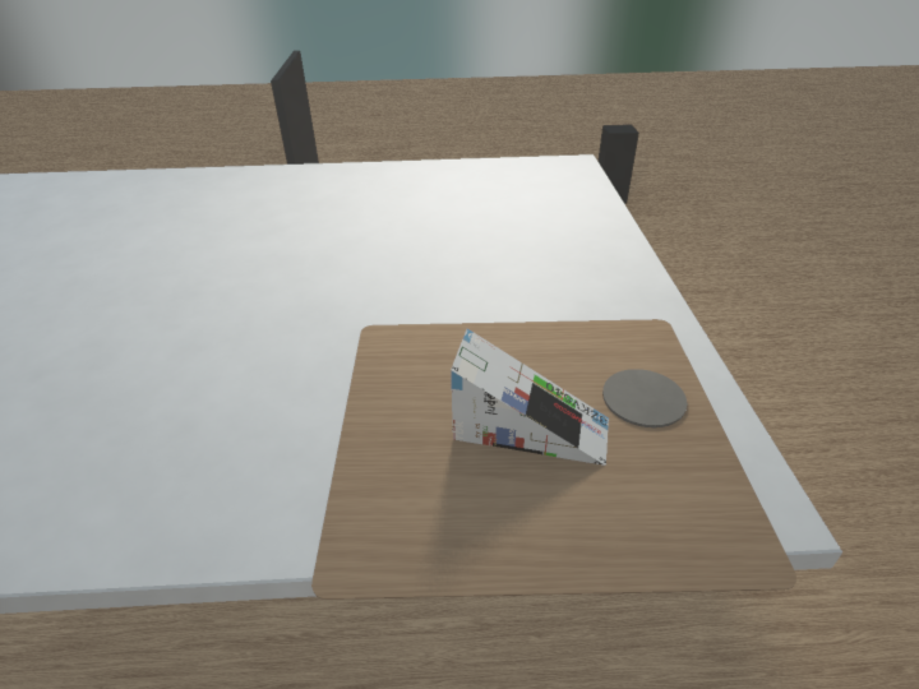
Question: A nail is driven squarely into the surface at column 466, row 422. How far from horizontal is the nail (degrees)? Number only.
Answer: 0

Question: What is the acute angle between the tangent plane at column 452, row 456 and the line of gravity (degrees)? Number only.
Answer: 90

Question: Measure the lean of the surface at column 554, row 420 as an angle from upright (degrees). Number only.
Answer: 59

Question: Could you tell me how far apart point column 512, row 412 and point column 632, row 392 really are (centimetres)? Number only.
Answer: 17

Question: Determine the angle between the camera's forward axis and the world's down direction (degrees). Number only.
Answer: 52

